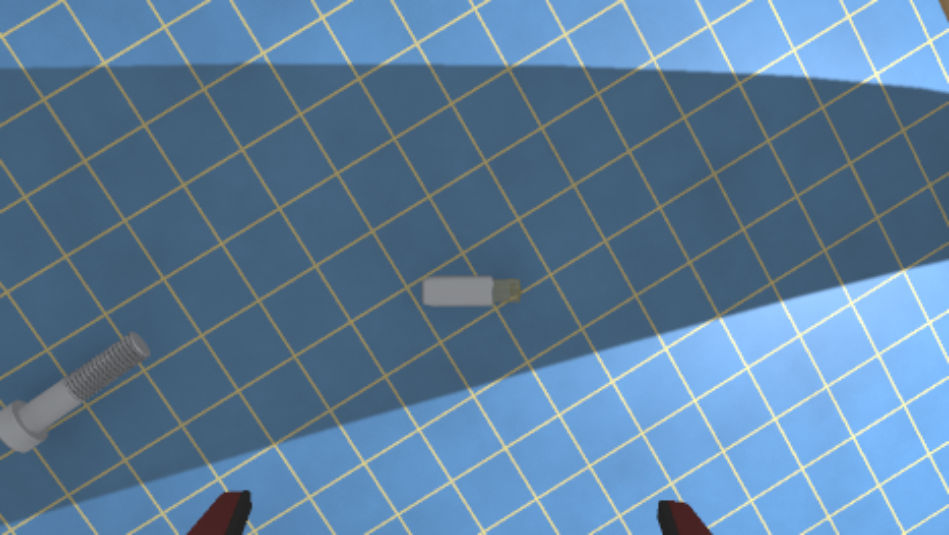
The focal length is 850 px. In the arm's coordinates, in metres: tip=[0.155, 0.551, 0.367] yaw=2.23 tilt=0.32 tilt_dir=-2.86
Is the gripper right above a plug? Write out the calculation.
Plug: at (468, 291)
Where the gripper would land: (391, 313)
Gap right in the picture ≈ 0.040 m
Gap up in the picture ≈ 0.013 m
Picture right, in the arm's axes = (cos(yaw), sin(yaw)) = (cos(2.23), sin(2.23)) = (-0.612, 0.790)
Picture up, in the arm's axes = (-sin(yaw), cos(yaw)) = (-0.790, -0.612)
Move = gap right × picture right + gap up × picture up = 0.040 × (-0.612, 0.790) + 0.013 × (-0.790, -0.612) = (-0.035, 0.024) m
Goal = tip + move = (0.155, 0.551) + (-0.035, 0.024) = (0.120, 0.575) m
Distance to move = √((-0.035)² + 0.024²) = 0.042 m
Lined up (within 0.02 m)? 0.042 ≥ 0.02, so no
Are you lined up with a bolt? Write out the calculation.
Bolt: at (66, 395)
Where the gripper would land: (391, 313)
Gap right in the picture ≈ -0.163 m
Gap up in the picture ≈ -0.039 m
Picture right, in the arm's axes = (cos(yaw), sin(yaw)) = (cos(2.23), sin(2.23)) = (-0.612, 0.790)
Picture up, in the arm's axes = (-sin(yaw), cos(yaw)) = (-0.790, -0.612)
Move = gap right × picture right + gap up × picture up = -0.163 × (-0.612, 0.790) + (-0.039) × (-0.790, -0.612) = (0.131, -0.105) m
Goal = tip + move = (0.155, 0.551) + (0.131, -0.105) = (0.286, 0.446) m
Distance to move = √(0.131² + (-0.105)²) = 0.168 m
Lined up (within 0.02 m)? 0.168 ≥ 0.02, so no
